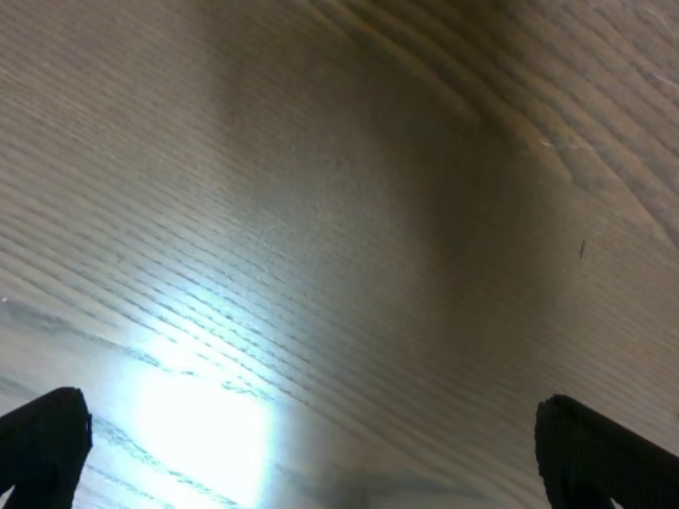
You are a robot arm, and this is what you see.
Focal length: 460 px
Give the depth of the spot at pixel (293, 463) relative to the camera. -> 10.1 in
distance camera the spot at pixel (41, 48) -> 7.9 in
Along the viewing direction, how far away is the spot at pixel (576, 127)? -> 9.7 in
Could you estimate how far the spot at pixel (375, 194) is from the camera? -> 9.3 in
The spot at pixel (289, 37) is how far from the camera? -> 8.5 in
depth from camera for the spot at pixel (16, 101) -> 8.0 in
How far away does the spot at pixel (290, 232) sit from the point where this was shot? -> 9.2 in
